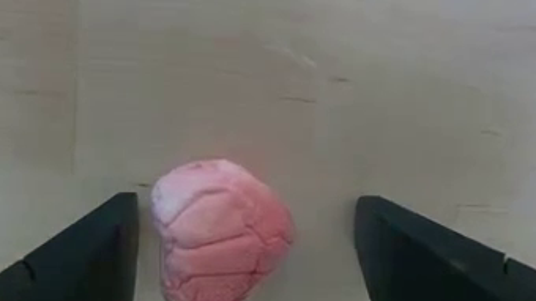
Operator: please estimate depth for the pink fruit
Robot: 9.9 cm
